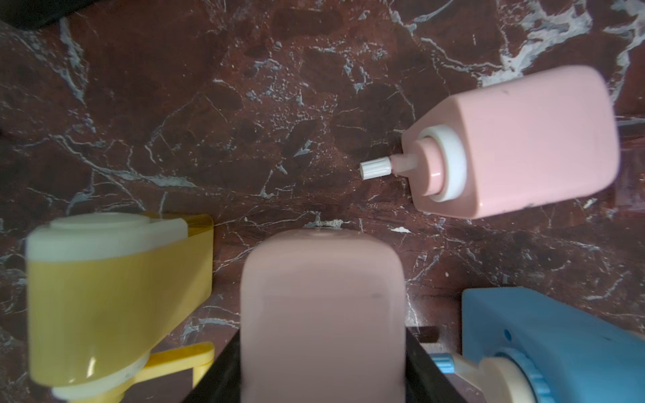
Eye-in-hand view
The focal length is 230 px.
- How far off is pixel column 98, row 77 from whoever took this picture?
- 6.8 inches
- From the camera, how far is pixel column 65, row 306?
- 3.5 inches
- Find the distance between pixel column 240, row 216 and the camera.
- 6.8 inches
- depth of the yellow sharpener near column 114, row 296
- 3.8 inches
